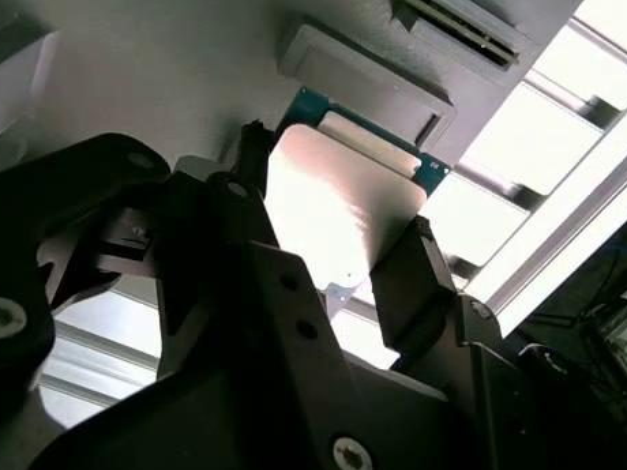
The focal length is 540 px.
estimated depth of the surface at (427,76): 0.180 meters
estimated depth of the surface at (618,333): 1.227 meters
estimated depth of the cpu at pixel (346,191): 0.148 meters
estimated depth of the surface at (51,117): 0.185 meters
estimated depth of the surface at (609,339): 1.243 meters
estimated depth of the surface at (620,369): 1.120 meters
